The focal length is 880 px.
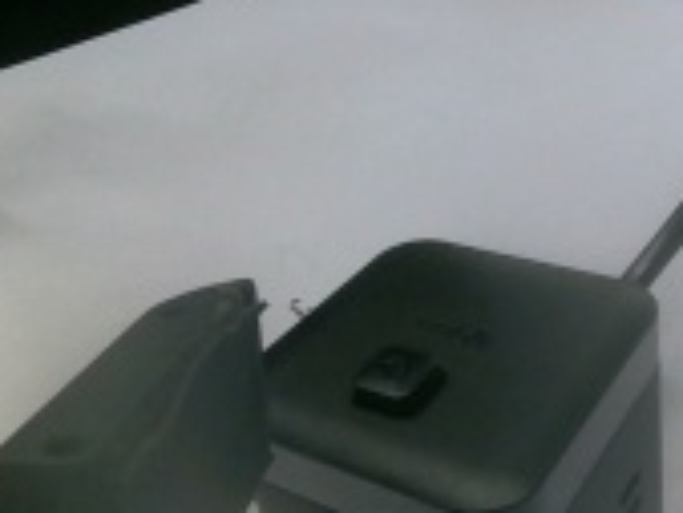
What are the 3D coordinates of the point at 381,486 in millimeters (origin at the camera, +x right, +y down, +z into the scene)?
(6, 33, 125)

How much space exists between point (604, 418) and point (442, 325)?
0.03m

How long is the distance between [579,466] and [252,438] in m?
0.06

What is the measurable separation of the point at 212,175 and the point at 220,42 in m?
0.18

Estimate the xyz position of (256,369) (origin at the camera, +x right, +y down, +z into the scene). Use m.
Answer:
(-0.008, 0.012, 0.096)

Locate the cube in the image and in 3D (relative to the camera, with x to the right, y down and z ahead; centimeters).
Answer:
(458, 458), at (1.7, 2.8, 12.2)

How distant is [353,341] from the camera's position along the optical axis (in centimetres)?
15.0

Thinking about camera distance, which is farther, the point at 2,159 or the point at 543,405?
the point at 2,159

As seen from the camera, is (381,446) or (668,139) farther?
(668,139)

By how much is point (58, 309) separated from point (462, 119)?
0.553ft

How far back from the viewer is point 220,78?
18.18 inches

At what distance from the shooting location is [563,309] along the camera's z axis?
143 mm

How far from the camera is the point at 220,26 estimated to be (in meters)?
0.54

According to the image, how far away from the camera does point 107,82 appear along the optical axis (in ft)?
1.61

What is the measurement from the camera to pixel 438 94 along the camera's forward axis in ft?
1.28

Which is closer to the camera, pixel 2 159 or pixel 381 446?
pixel 381 446

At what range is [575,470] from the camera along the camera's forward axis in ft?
0.41

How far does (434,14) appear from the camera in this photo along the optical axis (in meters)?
0.48
